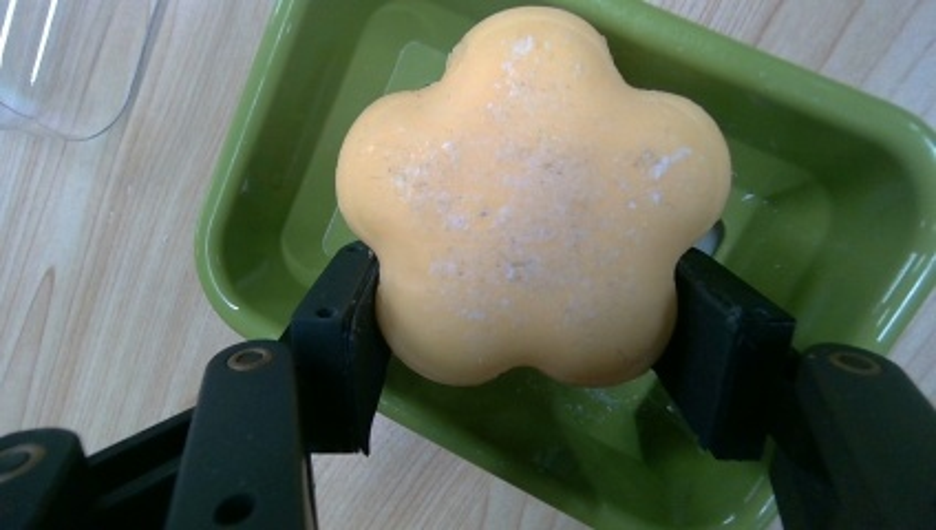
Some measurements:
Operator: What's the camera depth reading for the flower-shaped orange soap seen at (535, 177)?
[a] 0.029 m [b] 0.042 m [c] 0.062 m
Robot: c
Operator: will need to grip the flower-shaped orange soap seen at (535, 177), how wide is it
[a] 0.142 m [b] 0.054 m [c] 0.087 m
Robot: b
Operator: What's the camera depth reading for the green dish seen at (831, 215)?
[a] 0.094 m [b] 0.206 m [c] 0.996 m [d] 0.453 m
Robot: a
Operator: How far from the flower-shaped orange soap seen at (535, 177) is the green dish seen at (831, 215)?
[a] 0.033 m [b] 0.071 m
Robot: b
